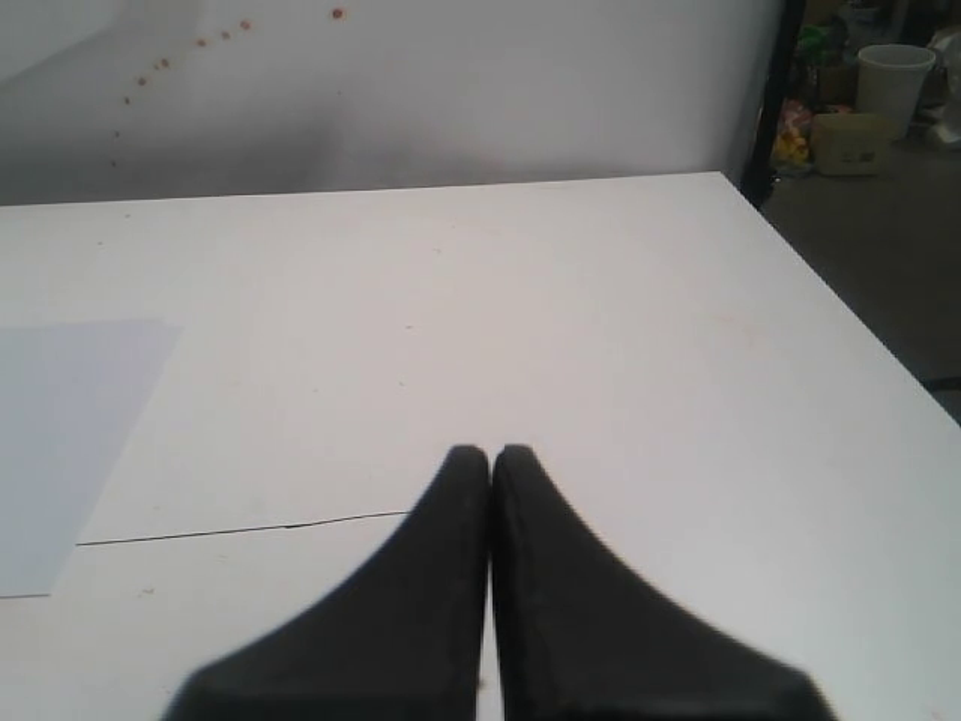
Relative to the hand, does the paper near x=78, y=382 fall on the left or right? Left
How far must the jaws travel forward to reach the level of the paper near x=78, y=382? About 30.6 centimetres
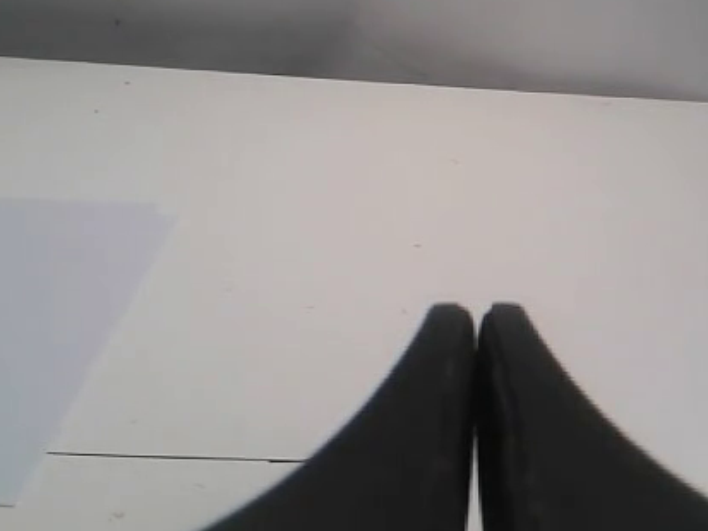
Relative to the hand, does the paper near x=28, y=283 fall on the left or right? Left
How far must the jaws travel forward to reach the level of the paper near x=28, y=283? About 31.0 centimetres
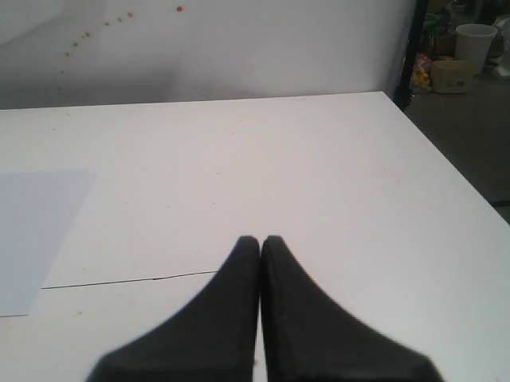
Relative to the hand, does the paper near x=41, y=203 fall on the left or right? Left
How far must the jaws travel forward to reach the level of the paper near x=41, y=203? About 30.5 centimetres
